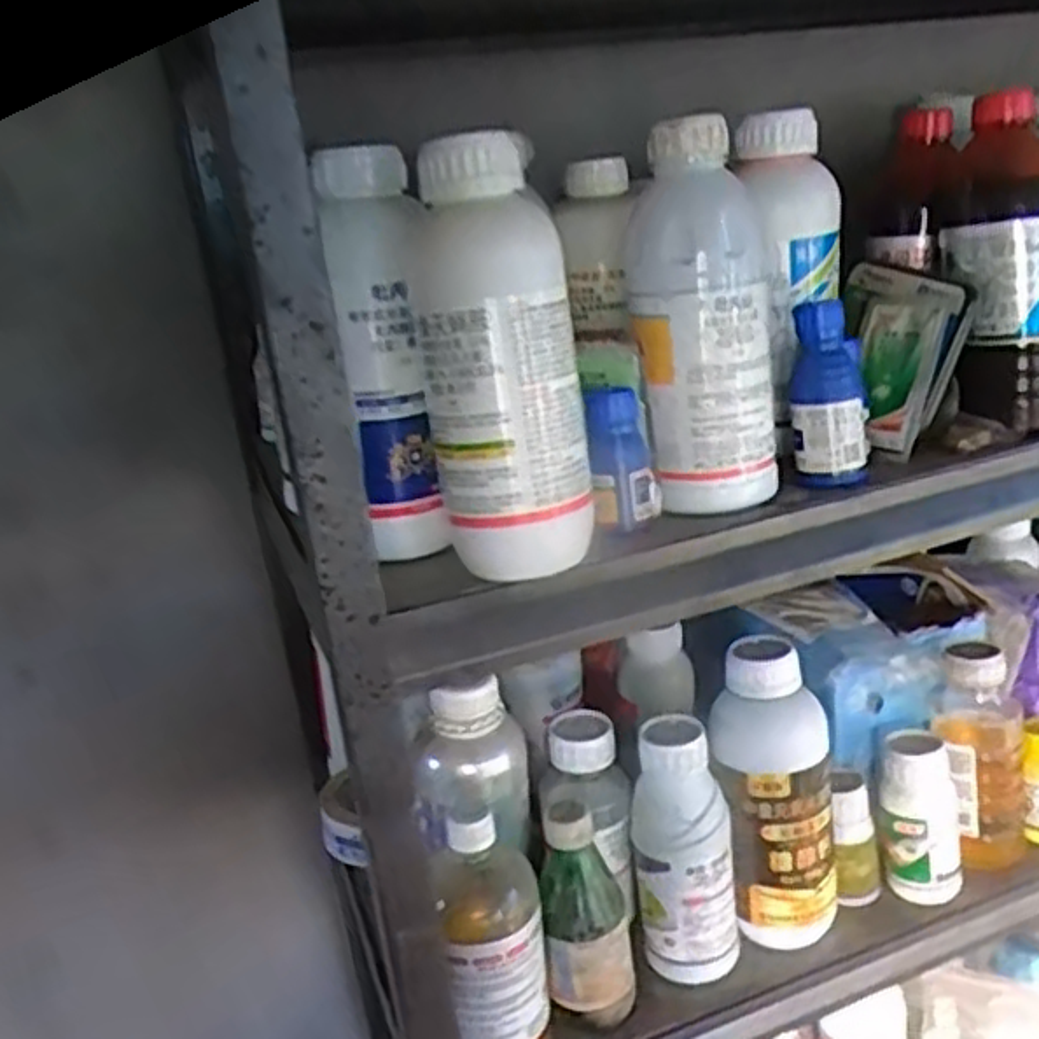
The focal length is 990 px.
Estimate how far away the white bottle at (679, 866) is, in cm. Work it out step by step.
Endpoints: (672, 713), (693, 986)
Actual span ≈ 20.2 cm
Span in the image = √((693 - 672)² + (986 - 713)²) = 274 px
Distance = focal length × actual span / span in the image = 990 × 20.2 / 274 = 73.0 cm
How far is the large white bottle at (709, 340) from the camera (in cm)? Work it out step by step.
Endpoints: (676, 118), (725, 513)
Actual span ≈ 24.9 cm
Span in the image = √((725 - 676)² + (513 - 118)²) = 398 px
Distance = focal length × actual span / span in the image = 990 × 24.9 / 398 = 61.9 cm
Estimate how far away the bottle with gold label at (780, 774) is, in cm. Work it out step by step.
Endpoints: (762, 635), (780, 951)
Actual span ≈ 23.6 cm
Span in the image = √((780 - 762)² + (951 - 635)²) = 317 px
Distance = focal length × actual span / span in the image = 990 × 23.6 / 317 = 73.7 cm
